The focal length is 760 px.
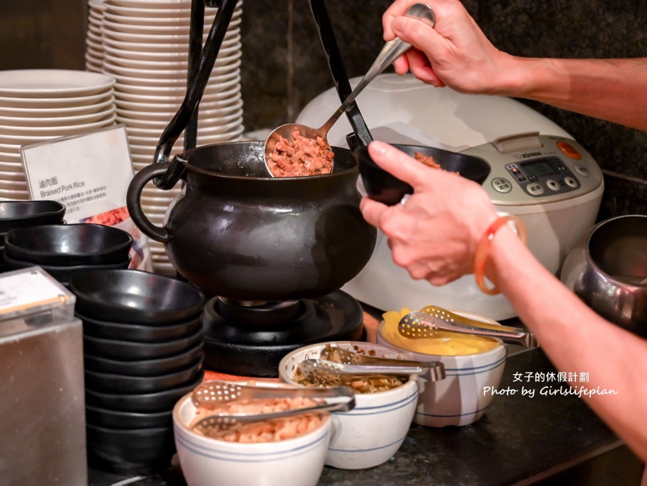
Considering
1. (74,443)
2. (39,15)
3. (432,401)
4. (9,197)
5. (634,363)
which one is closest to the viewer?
(634,363)

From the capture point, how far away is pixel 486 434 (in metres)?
1.09

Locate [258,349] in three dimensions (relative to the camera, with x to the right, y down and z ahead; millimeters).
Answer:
(-98, 161, 1157)

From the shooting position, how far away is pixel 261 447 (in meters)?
0.81

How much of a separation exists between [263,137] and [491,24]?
1.99ft

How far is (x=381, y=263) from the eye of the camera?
141 cm

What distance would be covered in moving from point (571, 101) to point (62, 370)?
3.01ft

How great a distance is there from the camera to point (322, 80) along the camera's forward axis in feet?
6.95

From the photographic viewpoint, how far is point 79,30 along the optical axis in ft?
5.95

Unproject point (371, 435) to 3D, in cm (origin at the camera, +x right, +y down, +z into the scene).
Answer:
(6, 24, 95)

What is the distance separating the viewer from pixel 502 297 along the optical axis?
140 centimetres

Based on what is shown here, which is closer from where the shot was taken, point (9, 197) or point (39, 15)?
point (9, 197)

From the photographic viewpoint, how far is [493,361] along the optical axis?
1.07 meters

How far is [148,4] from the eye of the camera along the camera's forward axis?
4.79ft

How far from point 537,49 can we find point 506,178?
43 centimetres

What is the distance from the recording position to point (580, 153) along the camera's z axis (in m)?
1.49

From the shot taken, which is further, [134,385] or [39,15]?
[39,15]

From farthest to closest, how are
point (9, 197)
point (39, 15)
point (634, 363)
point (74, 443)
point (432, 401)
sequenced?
point (39, 15), point (9, 197), point (432, 401), point (74, 443), point (634, 363)

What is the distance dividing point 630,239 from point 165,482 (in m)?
0.90

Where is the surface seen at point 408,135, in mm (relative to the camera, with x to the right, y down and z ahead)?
(158, -199, 1420)

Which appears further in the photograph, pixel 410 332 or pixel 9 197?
pixel 9 197

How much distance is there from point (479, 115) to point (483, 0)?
1.34ft

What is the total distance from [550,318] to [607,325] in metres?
0.05
